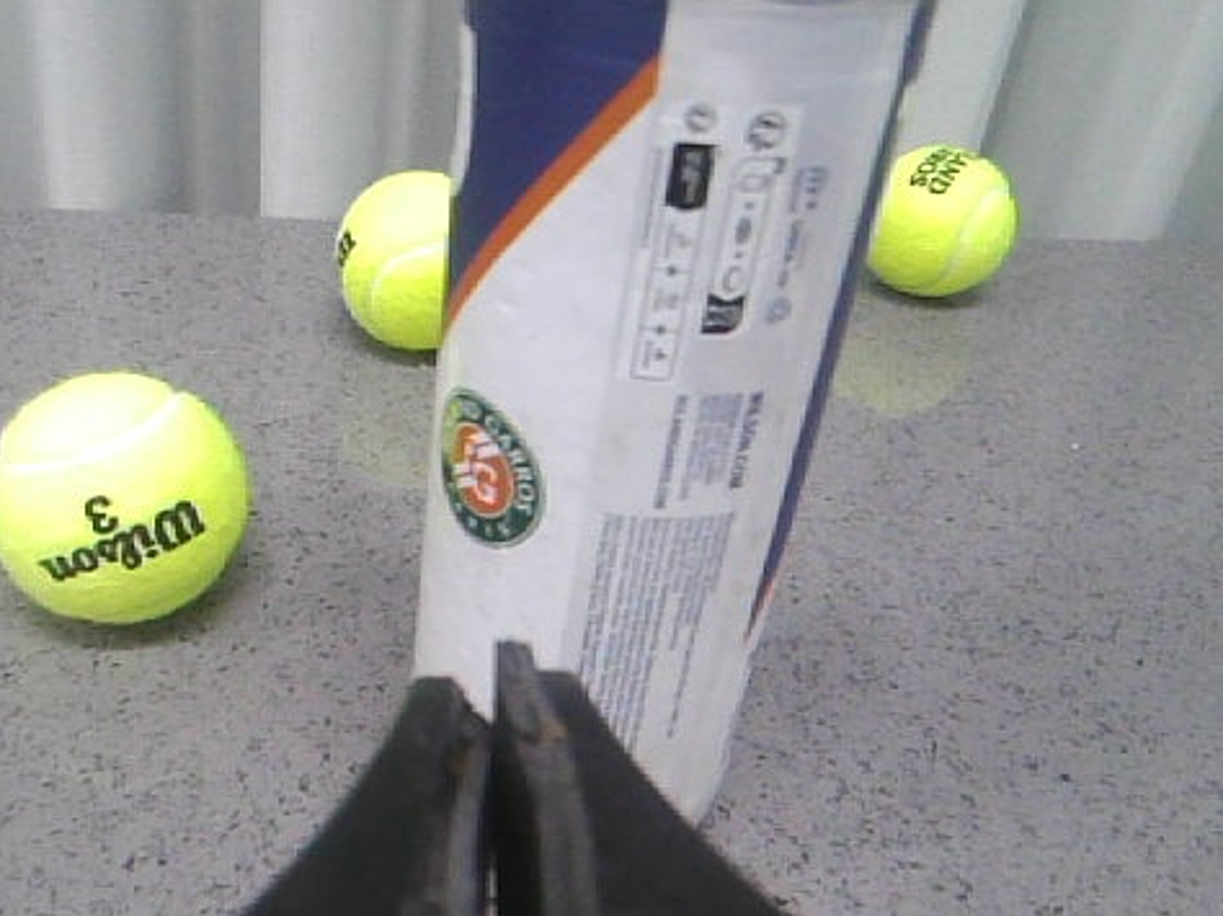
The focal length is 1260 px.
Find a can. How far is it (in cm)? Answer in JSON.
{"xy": [682, 76], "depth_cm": 17.6}
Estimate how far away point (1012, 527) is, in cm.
43.7
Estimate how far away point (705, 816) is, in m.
0.318
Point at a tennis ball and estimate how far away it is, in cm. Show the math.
Position in the image: (114, 499)
Opposite edges: (69, 615), (162, 383)
Span in pixels = √((162 - 69)² + (615 - 383)²) = 250 px
Physical span ≈ 6.5 cm
Distance = focal length × physical span / span in pixels = 1260 × 6.5 / 250 = 32.8 cm
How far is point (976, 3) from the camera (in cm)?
59.5
